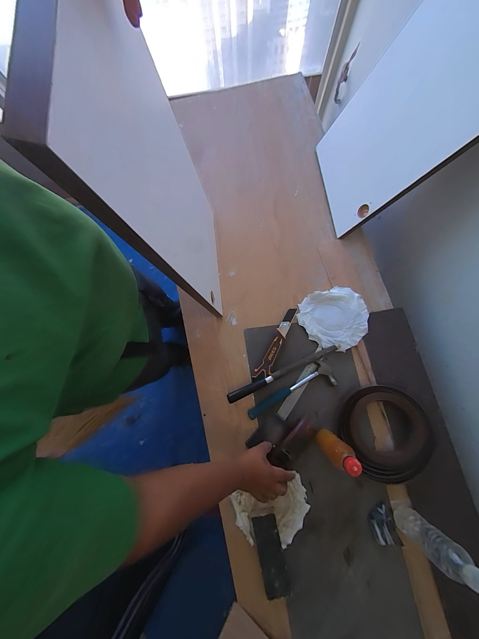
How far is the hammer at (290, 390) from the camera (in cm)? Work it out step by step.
Edges: (247, 412), (334, 377)
Physical span across the line of sight ≈ 25.2 cm
Apparent span = √((334 − 247)² + (412 − 377)²) = 94 px
Focal length ≈ 230 px
Depth = focal length × physical span / apparent span = 230 × 25.2 / 94 = 61.7 cm
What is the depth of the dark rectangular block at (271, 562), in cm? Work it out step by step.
Edges: (263, 516), (280, 598)
Physical span across the line of sight ≈ 19.4 cm
Apparent span = √((280 − 263)² + (598 − 516)²) = 84 px
Depth = focal length × physical span / apparent span = 230 × 19.4 / 84 = 53.1 cm
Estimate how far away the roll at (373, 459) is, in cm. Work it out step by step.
Edges: (386, 386), (386, 484)
Physical span across the line of sight ≈ 24.0 cm
Apparent span = 484 − 386 = 98 px
Depth = focal length × physical span / apparent span = 230 × 24.0 / 98 = 56.3 cm
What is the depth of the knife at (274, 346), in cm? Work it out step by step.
Edges: (296, 307), (256, 379)
Physical span across the line of sight ≈ 22.9 cm
Apparent span = √((296 − 256)² + (379 − 307)²) = 82 px
Depth = focal length × physical span / apparent span = 230 × 22.9 / 82 = 64.2 cm
